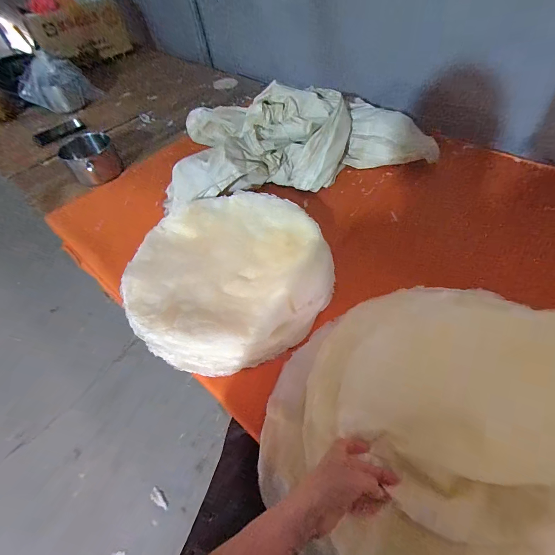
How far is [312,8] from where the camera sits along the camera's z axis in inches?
40.81

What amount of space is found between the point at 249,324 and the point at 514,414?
0.355 meters

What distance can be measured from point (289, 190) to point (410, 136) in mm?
319

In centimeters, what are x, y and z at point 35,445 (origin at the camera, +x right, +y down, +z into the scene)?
(-86.6, 60.2, 108.8)

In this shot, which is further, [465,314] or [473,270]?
[473,270]

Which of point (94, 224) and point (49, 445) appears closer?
point (94, 224)

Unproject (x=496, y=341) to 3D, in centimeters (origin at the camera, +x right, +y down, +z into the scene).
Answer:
(28.0, 8.1, 38.9)

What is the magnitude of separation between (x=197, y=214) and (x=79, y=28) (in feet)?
4.678

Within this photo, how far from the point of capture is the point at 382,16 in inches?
36.69

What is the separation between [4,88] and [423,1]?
1511 millimetres

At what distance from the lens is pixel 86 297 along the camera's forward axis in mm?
1304

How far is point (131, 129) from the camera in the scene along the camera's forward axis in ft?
3.395

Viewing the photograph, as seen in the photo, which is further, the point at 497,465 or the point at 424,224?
the point at 424,224

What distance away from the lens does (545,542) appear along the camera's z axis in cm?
31.7

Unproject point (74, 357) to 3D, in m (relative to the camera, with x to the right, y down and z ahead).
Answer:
(-0.921, 0.362, 1.382)

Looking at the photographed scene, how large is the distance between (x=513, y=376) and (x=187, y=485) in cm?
92.8

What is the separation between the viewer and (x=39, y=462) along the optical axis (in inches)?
42.71

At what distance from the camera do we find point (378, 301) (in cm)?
51.4

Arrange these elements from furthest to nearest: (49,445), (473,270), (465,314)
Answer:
(49,445)
(473,270)
(465,314)

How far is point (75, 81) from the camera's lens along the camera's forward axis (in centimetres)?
112.8

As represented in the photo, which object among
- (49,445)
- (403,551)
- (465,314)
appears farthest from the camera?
(49,445)

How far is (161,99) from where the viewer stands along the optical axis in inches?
44.01

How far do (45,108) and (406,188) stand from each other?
120.5cm
